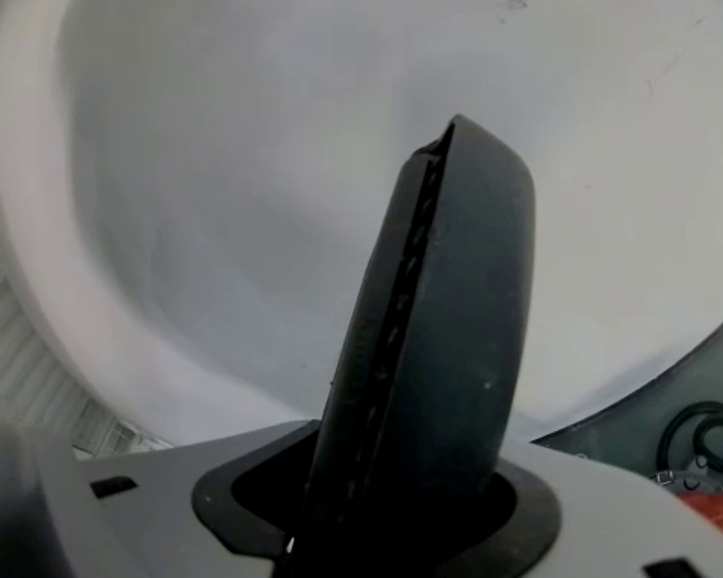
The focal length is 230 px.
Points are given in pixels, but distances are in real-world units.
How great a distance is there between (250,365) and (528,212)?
1.680ft

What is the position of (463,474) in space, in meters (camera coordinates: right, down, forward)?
(0.034, 0.062, 0.058)

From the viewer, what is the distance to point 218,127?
0.195 m

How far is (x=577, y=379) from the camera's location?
38.2cm

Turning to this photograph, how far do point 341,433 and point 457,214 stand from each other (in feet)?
0.285

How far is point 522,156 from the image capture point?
0.180m

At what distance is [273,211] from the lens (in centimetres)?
24.7

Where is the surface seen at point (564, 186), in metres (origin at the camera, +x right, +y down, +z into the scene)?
(0.214, -0.116, 0.185)

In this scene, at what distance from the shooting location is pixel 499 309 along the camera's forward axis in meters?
0.072

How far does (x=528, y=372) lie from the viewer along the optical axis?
0.376 m

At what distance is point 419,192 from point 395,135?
0.146 m

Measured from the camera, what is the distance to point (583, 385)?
0.394m

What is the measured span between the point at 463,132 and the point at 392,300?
8.2 cm

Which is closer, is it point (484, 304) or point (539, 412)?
point (484, 304)

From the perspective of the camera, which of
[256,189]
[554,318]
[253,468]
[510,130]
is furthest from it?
[554,318]

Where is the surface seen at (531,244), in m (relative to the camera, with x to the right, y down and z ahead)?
(0.073, -0.021, 0.084)

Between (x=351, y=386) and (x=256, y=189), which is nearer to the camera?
(x=351, y=386)

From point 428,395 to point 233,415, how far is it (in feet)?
2.662

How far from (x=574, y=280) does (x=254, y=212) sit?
16.67 inches

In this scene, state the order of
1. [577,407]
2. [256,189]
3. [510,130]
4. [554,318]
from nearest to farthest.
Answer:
[510,130]
[256,189]
[554,318]
[577,407]

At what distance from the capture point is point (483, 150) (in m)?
0.087

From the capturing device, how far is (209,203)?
9.66 inches

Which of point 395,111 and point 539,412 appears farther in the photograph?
point 539,412
